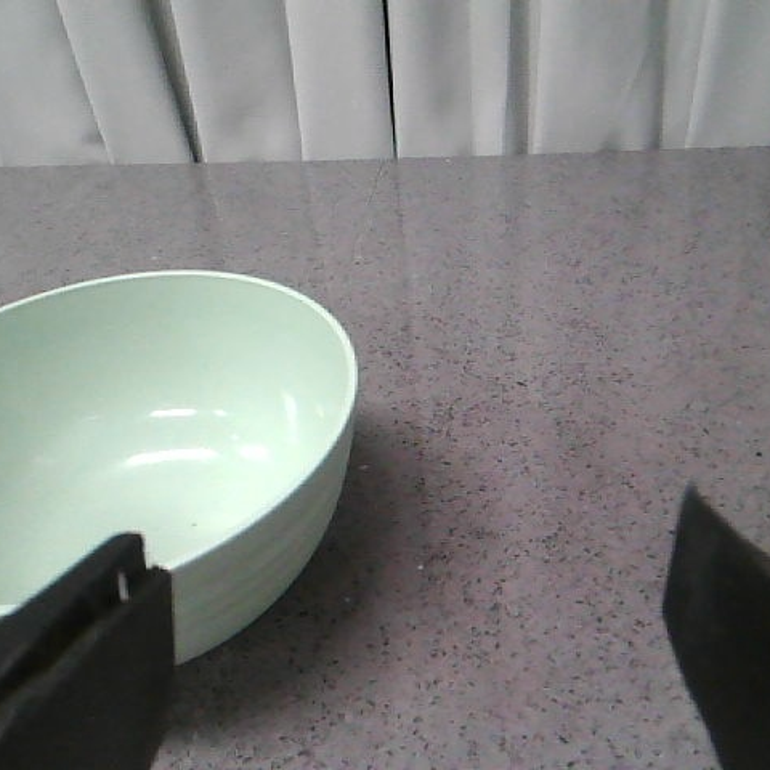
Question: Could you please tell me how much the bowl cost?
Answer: The photo can't tell me that.

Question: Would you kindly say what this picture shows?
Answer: It shows a pale green bowl on a speckled surface, between two dark gripper fingers, with light grey draped fabric behind.

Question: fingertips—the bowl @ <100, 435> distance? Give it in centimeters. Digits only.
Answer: 31.1

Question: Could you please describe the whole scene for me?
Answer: A pale green bowl sits on the left side of a speckled, purplish-grey surface, and it looks empty. Dark gripper fingers reach in from the lower left and right edges. Light grey curtain-like fabric hangs in folds across the background.

